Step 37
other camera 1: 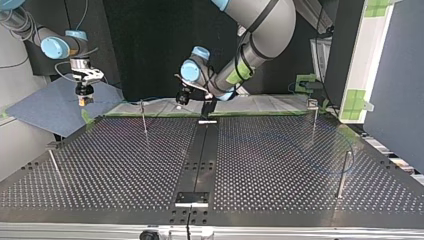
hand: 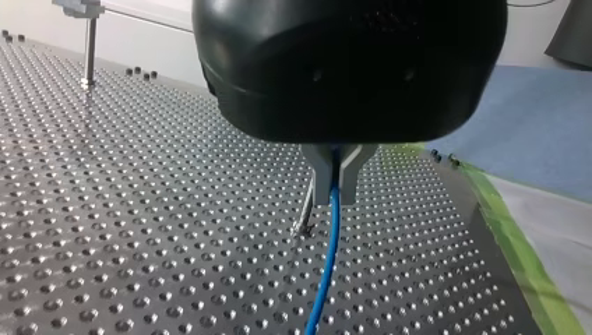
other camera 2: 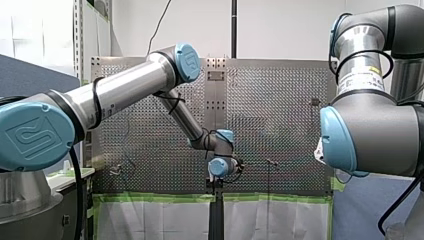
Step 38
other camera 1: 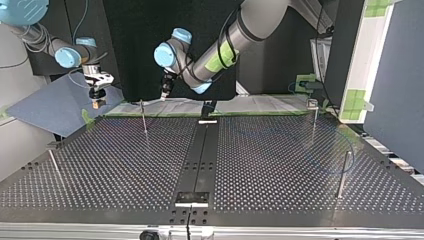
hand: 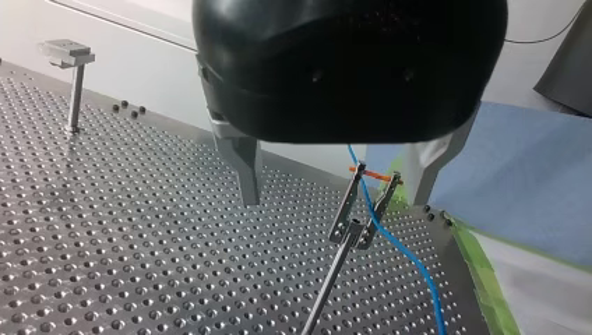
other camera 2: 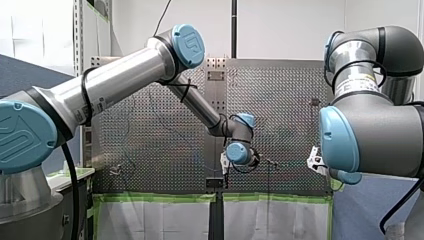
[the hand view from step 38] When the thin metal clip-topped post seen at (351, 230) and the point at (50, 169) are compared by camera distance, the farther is the point at (50, 169).
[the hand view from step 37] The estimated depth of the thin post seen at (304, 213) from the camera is 36 cm.
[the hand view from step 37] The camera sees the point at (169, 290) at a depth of 26 cm.
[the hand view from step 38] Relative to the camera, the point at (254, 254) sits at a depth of 45 cm.
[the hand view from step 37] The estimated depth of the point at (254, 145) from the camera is 53 cm.
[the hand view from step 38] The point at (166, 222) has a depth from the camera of 44 cm.
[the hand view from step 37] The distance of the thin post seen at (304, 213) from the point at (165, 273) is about 13 cm.
